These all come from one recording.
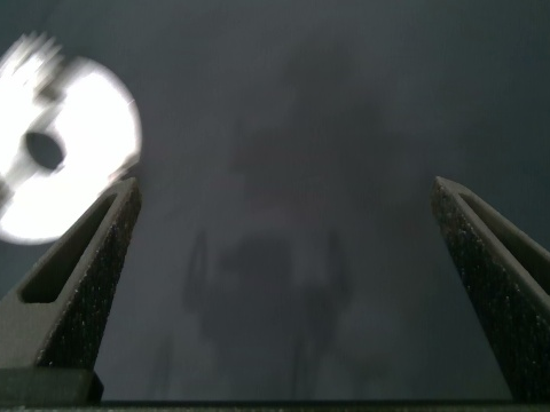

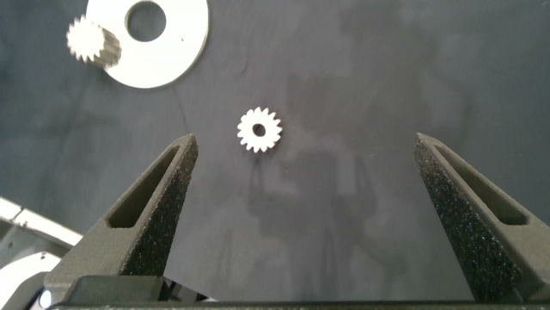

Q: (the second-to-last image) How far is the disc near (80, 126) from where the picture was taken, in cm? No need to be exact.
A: 30
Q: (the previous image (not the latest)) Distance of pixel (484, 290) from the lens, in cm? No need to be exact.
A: 10
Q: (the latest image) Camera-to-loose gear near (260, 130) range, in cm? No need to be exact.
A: 28
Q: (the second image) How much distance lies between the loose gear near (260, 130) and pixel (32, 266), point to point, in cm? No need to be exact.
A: 34
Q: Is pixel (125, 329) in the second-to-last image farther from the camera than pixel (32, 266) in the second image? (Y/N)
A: N
